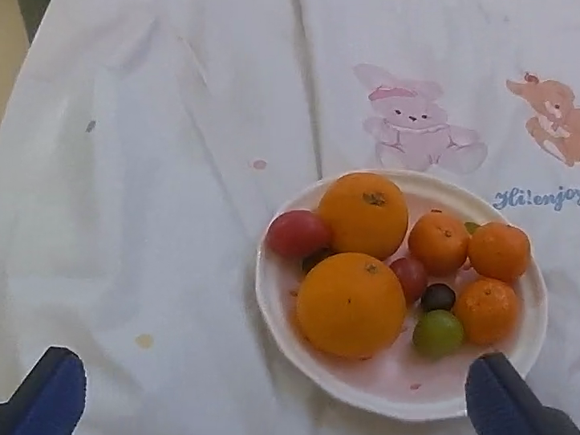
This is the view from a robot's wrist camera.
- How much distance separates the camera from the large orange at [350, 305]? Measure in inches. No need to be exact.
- 10 inches.
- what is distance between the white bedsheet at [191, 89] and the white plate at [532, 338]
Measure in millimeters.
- 346 millimeters.
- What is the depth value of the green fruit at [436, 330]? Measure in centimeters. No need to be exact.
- 29 centimeters.
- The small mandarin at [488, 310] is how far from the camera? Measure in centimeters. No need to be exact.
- 28 centimeters.
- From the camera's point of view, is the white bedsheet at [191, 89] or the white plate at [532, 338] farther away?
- The white bedsheet.
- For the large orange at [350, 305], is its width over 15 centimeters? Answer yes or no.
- No.
